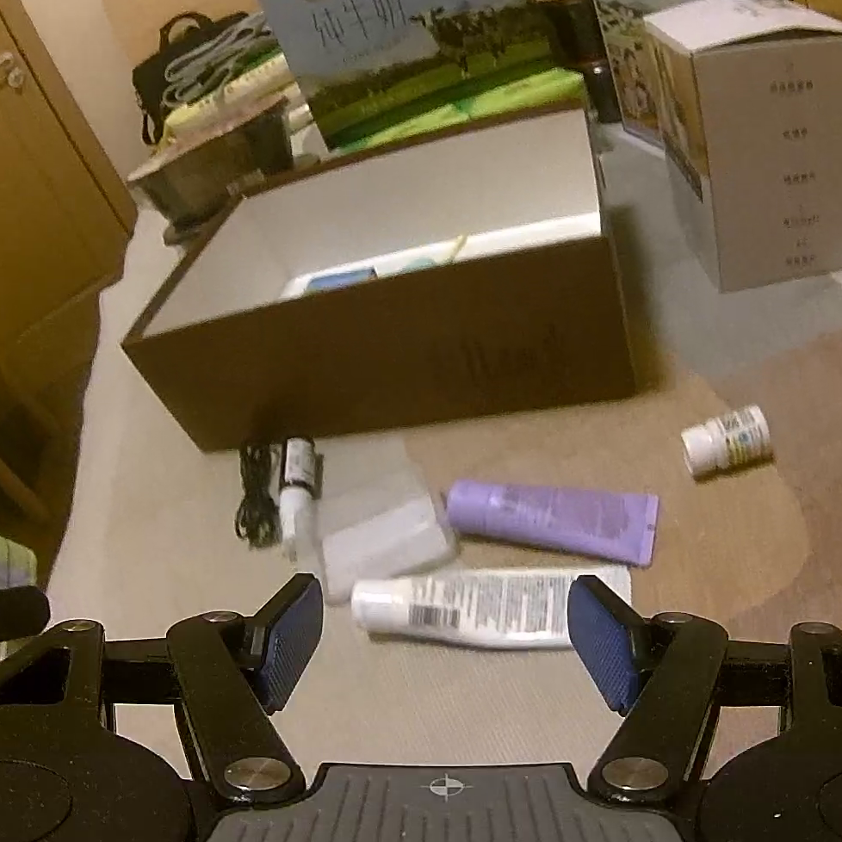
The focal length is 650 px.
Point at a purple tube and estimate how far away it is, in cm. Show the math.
Pixel: (597, 523)
Opposite edges: (446, 507), (654, 531)
Size in the image = √((654 - 446)² + (531 - 507)²) = 209 px
Actual size ≈ 11.2 cm
Distance = focal length × actual size / size in the image = 650 × 11.2 / 209 = 34.8 cm
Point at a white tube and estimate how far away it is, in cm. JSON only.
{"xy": [501, 609], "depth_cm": 30.8}
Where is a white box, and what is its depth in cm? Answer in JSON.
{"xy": [764, 89], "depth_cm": 32.3}
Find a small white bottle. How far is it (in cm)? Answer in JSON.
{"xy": [736, 438], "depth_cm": 31.6}
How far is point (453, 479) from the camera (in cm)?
39.7
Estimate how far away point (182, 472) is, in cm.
49.4
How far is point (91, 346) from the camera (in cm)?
191.5
